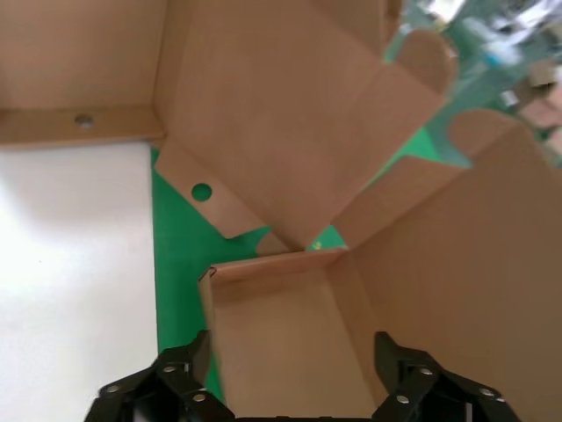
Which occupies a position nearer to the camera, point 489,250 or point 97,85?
point 489,250

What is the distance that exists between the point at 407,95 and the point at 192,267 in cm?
27.1

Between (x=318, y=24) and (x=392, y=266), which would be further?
(x=392, y=266)

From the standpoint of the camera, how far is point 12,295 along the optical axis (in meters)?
0.29

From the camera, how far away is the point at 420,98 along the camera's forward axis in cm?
24.6

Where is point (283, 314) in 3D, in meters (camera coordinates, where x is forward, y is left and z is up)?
(0.398, 0.000, -0.117)

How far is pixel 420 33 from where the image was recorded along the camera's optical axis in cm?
22.4

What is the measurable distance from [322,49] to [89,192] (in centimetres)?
27.7

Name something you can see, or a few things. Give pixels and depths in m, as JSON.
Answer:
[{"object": "paper box", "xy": [281, 325], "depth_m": 0.390}]

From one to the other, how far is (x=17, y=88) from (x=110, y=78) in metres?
0.09

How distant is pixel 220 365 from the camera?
0.33 m

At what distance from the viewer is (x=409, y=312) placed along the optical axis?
0.35 metres

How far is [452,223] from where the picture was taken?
11.93 inches

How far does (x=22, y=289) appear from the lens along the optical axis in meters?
0.29

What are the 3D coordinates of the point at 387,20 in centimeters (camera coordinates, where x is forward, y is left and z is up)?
(23.7, -7.3, 13.4)

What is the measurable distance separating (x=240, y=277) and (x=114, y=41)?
0.28 metres

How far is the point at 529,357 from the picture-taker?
10.09 inches

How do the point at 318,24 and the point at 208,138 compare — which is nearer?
the point at 318,24
